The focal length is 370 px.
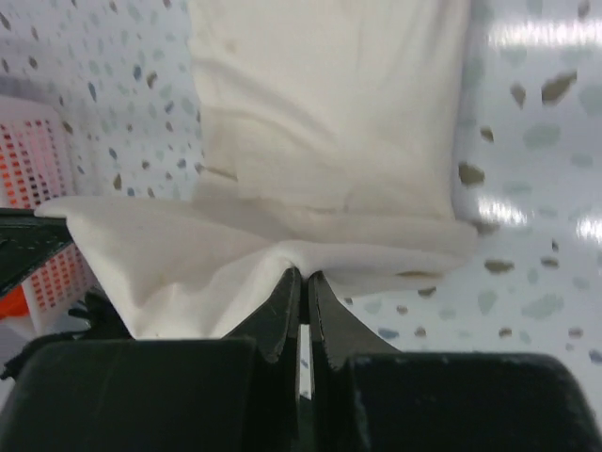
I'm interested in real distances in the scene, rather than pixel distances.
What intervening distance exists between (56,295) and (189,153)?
0.33 metres

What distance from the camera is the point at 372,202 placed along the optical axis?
0.28 meters

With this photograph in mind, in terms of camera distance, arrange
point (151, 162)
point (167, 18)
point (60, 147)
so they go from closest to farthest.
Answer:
1. point (167, 18)
2. point (151, 162)
3. point (60, 147)

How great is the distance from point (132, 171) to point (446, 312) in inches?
14.93

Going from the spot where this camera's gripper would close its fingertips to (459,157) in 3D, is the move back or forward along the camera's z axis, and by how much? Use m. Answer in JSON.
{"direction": "forward", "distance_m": 0.103}

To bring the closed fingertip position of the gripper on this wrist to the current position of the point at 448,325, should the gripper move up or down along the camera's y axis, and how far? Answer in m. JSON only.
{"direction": "down", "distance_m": 0.058}

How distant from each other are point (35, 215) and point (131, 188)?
24.6 centimetres

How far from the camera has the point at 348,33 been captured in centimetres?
25.8

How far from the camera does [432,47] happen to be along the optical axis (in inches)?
9.15

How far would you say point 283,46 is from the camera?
0.934 feet

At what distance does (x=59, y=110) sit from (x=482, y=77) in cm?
50.5

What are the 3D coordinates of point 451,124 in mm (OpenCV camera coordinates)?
(94, -70, 242)

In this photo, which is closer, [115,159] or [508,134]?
[508,134]

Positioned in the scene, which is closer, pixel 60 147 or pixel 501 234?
pixel 501 234

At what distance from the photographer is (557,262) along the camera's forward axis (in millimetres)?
243

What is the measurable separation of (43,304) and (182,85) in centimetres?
37.6

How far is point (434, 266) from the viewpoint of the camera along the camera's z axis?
0.24m

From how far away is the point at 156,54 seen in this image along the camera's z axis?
0.36 m

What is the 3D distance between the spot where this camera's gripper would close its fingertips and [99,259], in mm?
136

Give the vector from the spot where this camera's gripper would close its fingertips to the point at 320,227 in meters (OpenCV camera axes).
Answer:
(0.011, -0.022, 0.154)

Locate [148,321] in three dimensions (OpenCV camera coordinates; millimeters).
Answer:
(-89, 50, 204)

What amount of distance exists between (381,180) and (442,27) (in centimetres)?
10.4

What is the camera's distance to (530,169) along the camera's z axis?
0.765 feet

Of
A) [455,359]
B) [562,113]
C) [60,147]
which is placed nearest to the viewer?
[455,359]

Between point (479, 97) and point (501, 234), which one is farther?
point (501, 234)

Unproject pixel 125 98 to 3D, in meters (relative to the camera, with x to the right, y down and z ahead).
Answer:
(-0.202, -0.147, 0.405)

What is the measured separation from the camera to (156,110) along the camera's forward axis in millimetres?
386
